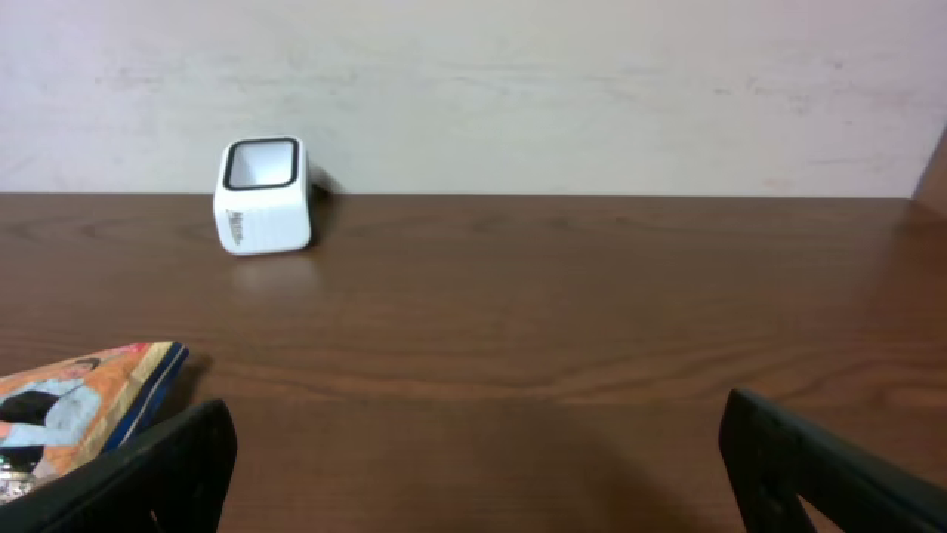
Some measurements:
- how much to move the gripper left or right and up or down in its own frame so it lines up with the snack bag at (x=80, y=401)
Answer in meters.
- Left 0.204 meters, down 0.098 meters
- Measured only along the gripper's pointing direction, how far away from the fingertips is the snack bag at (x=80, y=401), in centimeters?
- 12.3 centimeters
